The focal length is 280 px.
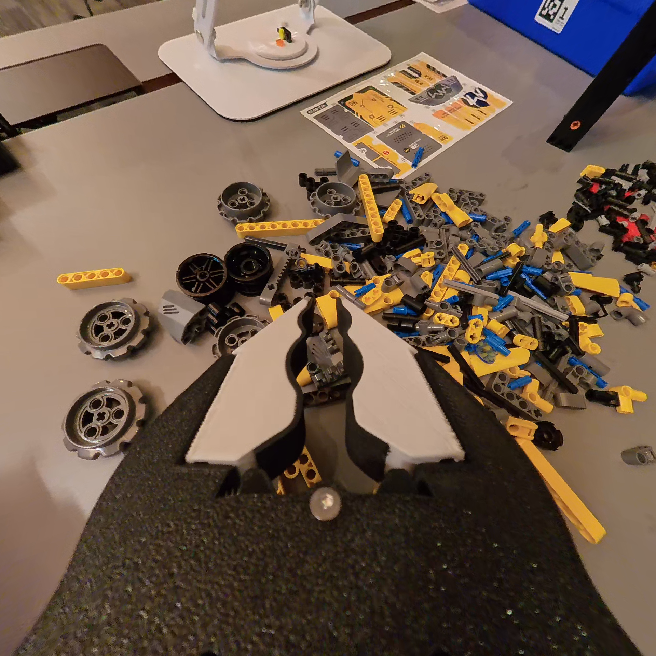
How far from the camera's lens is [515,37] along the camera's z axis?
35.8 centimetres

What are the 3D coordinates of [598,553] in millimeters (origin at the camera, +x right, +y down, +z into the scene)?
(136, 114, 139)

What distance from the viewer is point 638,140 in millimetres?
280

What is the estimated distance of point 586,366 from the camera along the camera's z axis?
0.567ft

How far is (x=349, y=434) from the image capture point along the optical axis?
3.04 inches

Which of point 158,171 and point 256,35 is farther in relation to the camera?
point 256,35

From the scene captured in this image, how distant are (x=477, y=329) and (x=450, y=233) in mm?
88

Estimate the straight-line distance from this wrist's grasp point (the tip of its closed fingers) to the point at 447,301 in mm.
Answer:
80

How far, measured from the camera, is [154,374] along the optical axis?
0.16 metres

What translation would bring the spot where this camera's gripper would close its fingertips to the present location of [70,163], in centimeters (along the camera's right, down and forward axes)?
(-21.4, -12.2, 7.6)

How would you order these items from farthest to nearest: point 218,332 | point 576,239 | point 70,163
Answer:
point 70,163
point 576,239
point 218,332

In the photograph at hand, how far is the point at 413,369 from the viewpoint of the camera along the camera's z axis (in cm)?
8.9

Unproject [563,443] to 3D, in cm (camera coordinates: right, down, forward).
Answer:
(13.6, 6.7, 15.9)

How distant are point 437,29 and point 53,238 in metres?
0.49

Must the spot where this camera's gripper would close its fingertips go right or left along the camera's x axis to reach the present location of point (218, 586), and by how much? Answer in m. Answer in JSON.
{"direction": "left", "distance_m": 0.017}

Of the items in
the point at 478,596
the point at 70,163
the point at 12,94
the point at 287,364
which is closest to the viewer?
the point at 478,596

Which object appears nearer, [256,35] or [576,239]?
[576,239]

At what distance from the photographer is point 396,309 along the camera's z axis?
0.600 feet

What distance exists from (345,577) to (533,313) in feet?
0.68

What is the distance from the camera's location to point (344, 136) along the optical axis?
26.2cm

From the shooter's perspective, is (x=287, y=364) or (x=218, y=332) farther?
(x=218, y=332)

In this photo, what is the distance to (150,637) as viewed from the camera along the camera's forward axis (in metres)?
0.04

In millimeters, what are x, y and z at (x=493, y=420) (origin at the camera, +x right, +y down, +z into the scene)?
(44, 24, 73)

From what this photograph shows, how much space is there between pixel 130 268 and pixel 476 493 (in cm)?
22.9

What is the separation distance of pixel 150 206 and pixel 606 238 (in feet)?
1.21

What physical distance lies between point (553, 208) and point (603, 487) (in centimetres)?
21.2

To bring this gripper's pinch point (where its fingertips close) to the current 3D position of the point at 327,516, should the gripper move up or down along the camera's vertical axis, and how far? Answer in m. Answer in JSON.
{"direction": "down", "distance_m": 0.050}
